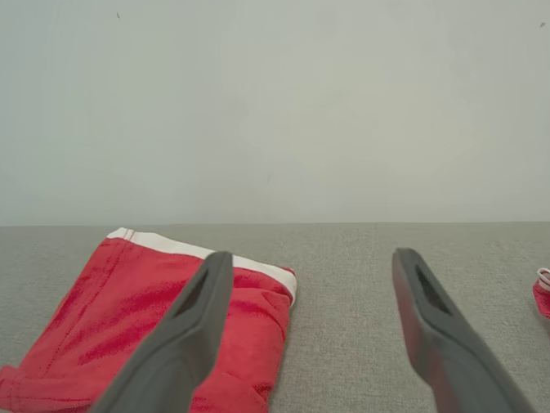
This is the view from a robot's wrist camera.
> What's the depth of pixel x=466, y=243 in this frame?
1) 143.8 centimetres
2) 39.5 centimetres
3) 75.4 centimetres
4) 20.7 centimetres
2
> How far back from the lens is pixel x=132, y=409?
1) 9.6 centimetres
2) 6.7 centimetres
2
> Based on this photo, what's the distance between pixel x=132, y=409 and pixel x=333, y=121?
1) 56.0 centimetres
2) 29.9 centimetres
1
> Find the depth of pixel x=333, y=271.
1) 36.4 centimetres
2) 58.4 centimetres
1
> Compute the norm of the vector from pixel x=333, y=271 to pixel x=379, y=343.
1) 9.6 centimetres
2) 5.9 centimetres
1
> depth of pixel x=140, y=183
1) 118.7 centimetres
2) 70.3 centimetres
2
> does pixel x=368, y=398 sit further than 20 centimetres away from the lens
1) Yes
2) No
1
